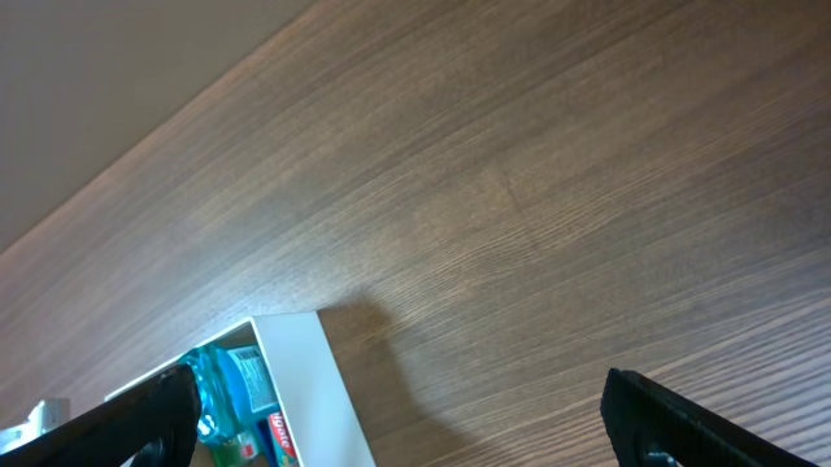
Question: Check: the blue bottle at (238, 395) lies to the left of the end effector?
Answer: Yes.

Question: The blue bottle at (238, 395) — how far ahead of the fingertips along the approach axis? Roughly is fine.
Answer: Approximately 18 cm.

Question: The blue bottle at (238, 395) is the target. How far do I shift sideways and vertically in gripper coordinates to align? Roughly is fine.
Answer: Left: 14 cm, down: 19 cm.

